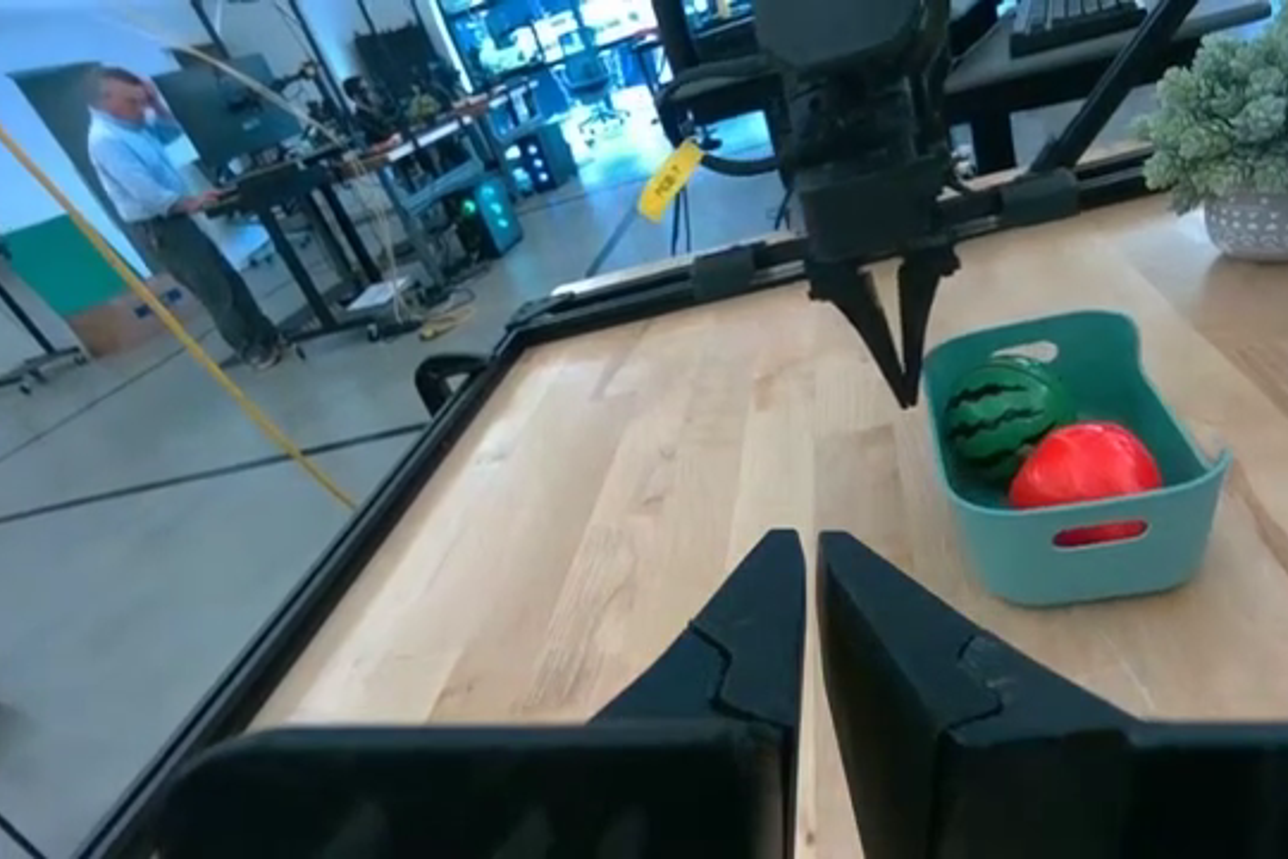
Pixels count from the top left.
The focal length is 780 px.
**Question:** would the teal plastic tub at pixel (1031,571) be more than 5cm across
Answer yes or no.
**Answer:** yes

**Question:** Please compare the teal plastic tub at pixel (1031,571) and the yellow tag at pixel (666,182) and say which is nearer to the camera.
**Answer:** the teal plastic tub

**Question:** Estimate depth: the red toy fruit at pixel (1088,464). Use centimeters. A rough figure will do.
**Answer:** 30cm

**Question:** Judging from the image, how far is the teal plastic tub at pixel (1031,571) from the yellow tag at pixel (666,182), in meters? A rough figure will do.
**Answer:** 0.26m

